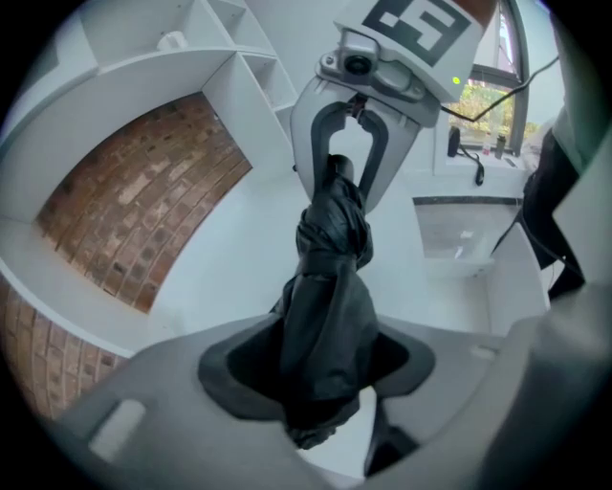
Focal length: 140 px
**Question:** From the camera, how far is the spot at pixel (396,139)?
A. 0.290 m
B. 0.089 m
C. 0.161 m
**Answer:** B. 0.089 m

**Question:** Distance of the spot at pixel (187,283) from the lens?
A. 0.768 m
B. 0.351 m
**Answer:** B. 0.351 m

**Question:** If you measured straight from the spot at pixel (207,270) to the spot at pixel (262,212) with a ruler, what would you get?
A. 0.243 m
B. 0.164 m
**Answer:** A. 0.243 m

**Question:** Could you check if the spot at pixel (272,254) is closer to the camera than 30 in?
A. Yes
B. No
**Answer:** A. Yes

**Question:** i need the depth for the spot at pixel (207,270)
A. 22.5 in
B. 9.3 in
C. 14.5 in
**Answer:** C. 14.5 in

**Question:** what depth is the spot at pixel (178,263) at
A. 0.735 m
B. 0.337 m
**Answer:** B. 0.337 m

